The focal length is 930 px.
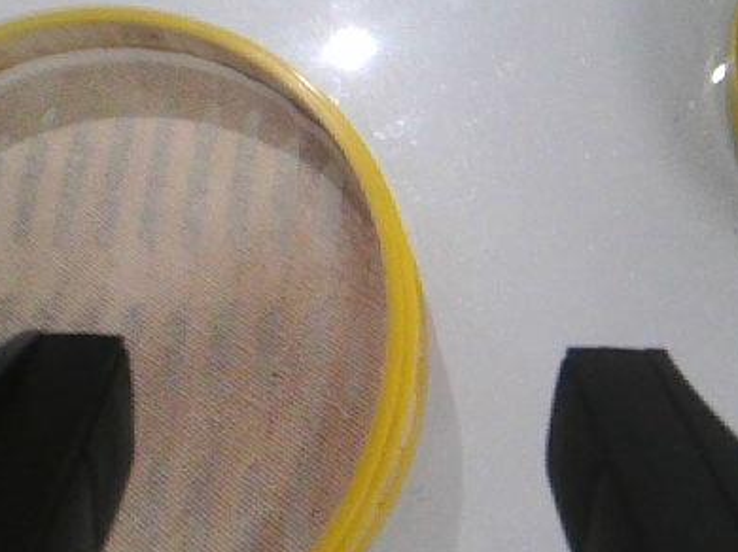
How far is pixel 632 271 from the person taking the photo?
32.7 centimetres

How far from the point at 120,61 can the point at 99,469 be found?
0.26 m

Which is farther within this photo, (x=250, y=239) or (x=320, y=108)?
(x=250, y=239)

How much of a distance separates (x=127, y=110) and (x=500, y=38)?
0.14 metres

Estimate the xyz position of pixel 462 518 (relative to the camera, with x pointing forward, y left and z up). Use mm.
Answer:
(313, -30, -79)

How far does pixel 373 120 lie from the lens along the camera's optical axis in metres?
0.35

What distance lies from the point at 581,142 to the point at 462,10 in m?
0.07

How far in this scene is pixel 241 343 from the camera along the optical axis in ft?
1.03

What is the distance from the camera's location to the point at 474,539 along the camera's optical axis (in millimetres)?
311

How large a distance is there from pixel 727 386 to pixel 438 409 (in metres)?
0.10

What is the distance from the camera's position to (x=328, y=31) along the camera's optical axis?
0.37 metres

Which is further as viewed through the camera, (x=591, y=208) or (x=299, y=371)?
(x=591, y=208)

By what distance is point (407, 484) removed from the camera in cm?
31.8

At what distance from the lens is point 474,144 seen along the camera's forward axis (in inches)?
13.64

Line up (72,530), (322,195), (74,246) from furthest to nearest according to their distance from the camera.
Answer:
1. (74,246)
2. (322,195)
3. (72,530)

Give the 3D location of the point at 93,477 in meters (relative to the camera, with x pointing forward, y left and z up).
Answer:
(0.097, 0.028, -0.020)

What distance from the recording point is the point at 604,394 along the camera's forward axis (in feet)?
0.34

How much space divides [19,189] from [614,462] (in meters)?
0.30

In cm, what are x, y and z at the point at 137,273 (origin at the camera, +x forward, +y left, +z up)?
(33.2, 8.3, 0.1)

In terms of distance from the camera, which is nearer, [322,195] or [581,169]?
[322,195]

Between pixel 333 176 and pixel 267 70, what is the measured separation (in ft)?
0.14

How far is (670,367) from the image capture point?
10.6cm

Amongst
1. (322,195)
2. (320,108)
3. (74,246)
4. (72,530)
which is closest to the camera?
(72,530)
